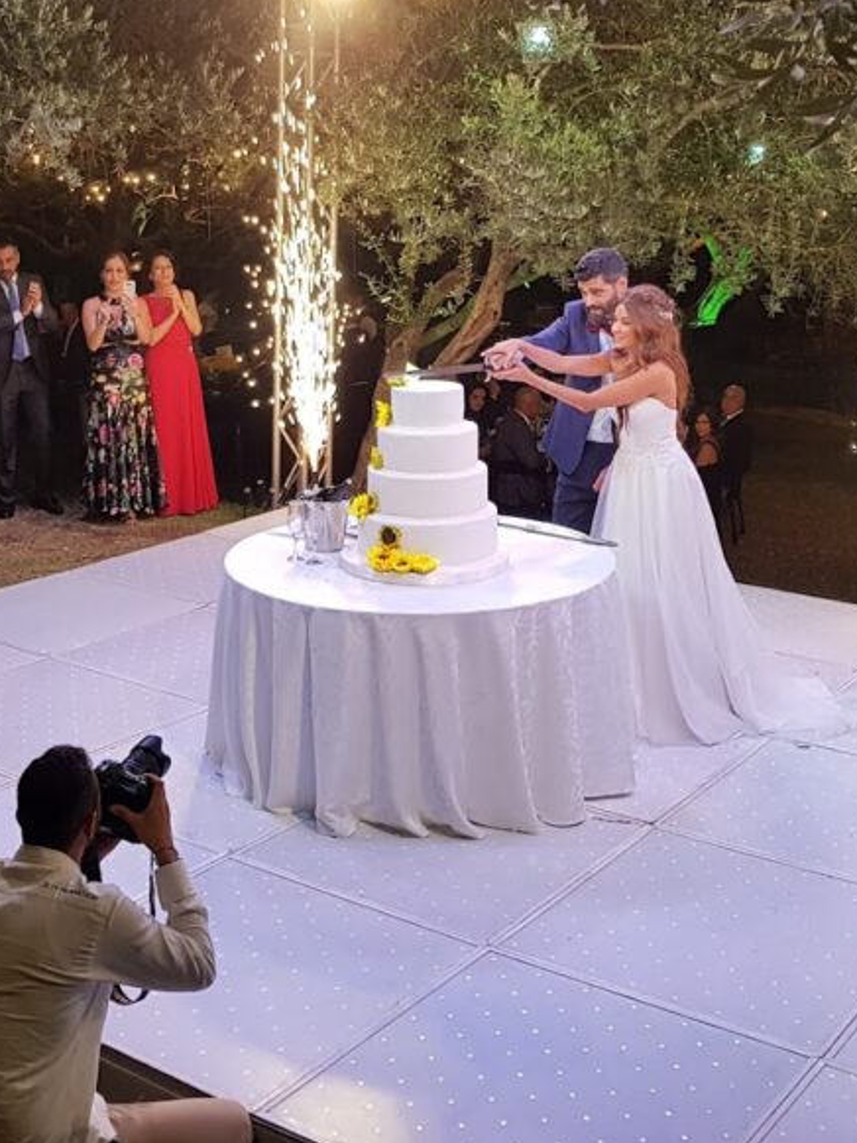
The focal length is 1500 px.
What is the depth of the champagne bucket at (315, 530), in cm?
546.1
